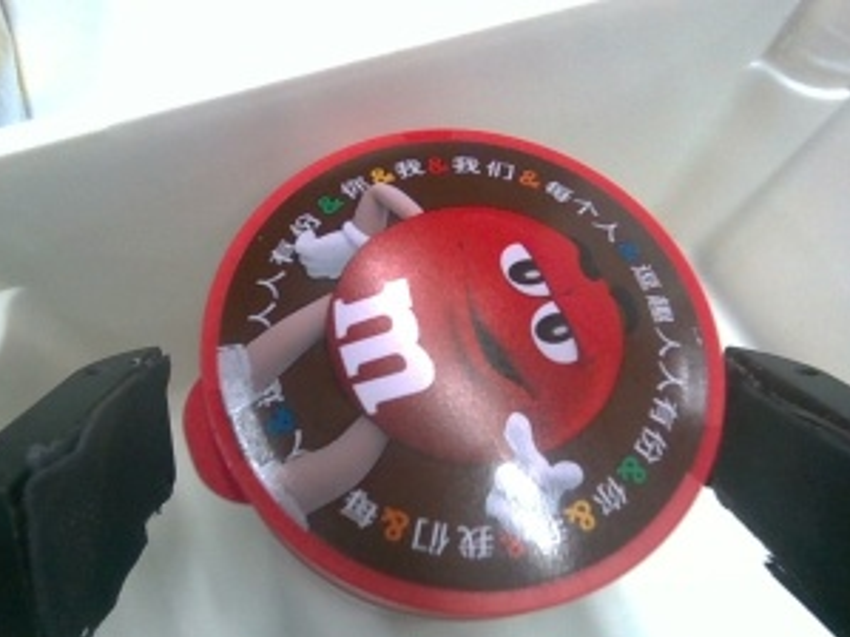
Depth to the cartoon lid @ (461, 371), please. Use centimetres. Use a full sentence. The cartoon lid @ (461, 371) sits 7.1 centimetres from the camera.
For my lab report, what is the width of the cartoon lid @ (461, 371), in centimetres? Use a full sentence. A grasp on the cartoon lid @ (461, 371) requires a jaw opening of about 6.2 centimetres.
